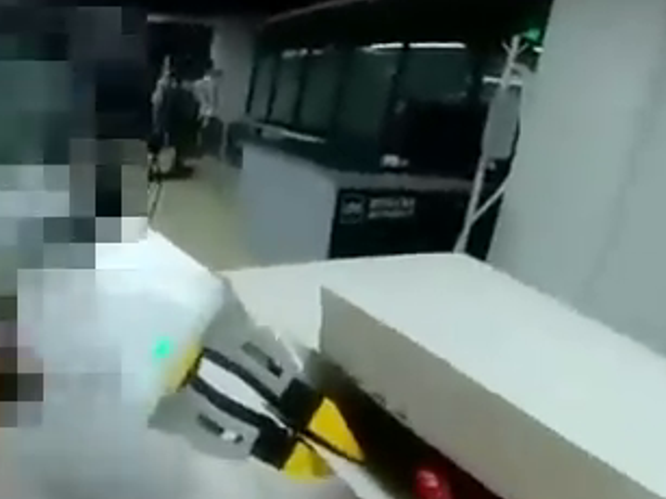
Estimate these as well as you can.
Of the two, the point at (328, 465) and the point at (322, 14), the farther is the point at (322, 14).
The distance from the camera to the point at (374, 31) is 4.26 metres.
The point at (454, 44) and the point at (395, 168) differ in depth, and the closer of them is the point at (395, 168).
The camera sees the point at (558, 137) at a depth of 2.18 metres.
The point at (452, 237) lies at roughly 2.57 metres from the camera.
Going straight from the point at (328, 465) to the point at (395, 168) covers 2.15 metres.
